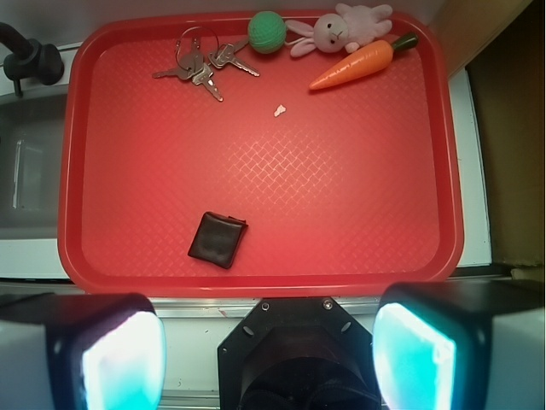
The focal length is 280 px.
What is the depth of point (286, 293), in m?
0.275
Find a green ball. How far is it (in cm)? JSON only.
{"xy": [266, 26], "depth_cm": 28.6}
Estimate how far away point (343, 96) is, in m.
0.305
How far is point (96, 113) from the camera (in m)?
0.314
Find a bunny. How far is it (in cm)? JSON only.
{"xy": [351, 29], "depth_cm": 28.1}
